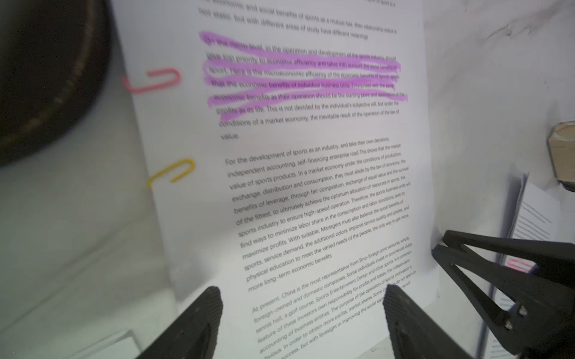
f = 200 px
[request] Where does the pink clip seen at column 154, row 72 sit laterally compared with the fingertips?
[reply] Left: 6.6 cm.
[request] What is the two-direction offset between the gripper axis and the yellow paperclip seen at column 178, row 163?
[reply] Left: 5.9 cm, up: 5.0 cm.
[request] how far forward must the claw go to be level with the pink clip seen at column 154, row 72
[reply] 4.1 cm.
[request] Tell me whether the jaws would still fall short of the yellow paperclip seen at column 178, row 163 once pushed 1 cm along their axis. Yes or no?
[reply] Yes.
